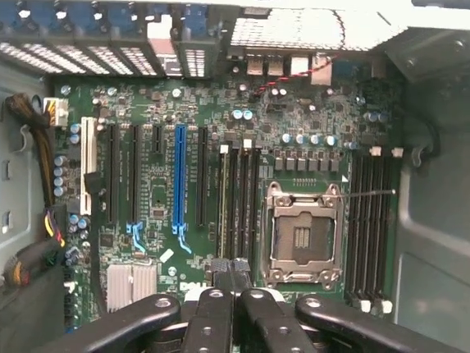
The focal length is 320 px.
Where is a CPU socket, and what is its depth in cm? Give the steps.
Position in the image: (304, 223)
Edge pixels: (300, 282), (302, 194)
Span in pixels = √((302 − 300)² + (282 − 194)²) = 88 px
Real span ≈ 8.4 cm
Depth = focal length × real span / span in pixels = 320 × 8.4 / 88 = 30.5 cm
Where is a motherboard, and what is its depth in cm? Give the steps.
Position in the image: (220, 168)
Edge pixels: (58, 202), (397, 172)
Span in pixels = √((397 − 58)² + (202 − 172)²) = 340 px
Real span ≈ 32.2 cm
Depth = focal length × real span / span in pixels = 320 × 32.2 / 340 = 30.3 cm
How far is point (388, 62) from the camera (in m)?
0.276
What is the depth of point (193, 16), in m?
0.176
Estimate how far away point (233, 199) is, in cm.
29.8
